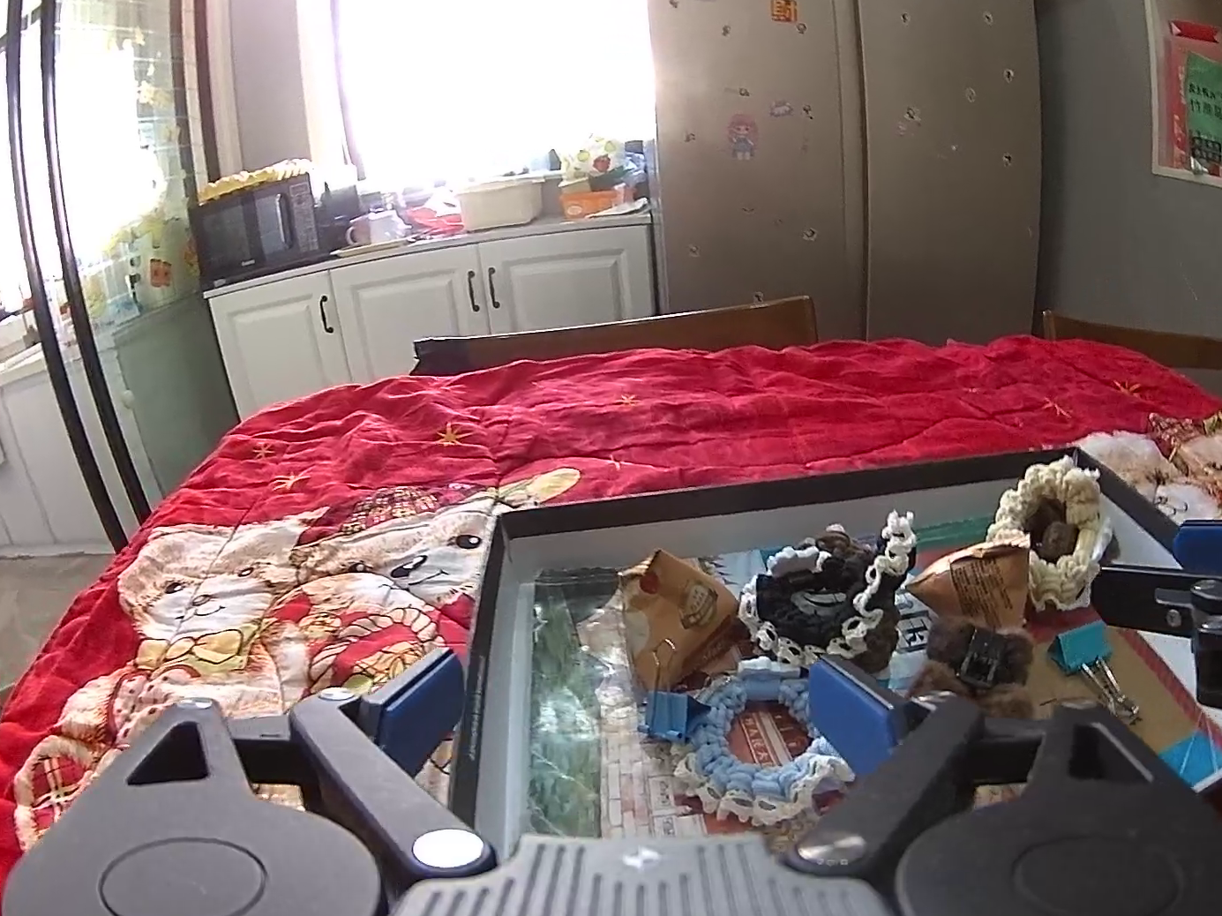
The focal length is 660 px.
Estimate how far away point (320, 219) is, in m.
1.601
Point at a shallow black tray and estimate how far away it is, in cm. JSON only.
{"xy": [483, 636], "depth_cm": 23.4}
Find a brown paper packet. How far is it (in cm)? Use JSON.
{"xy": [678, 614], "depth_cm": 23.3}
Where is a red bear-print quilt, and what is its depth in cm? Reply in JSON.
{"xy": [316, 506], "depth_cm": 39.6}
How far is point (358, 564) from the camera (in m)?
0.340
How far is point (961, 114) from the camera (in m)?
1.153
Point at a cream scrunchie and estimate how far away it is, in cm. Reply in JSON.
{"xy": [1052, 528], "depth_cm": 25.5}
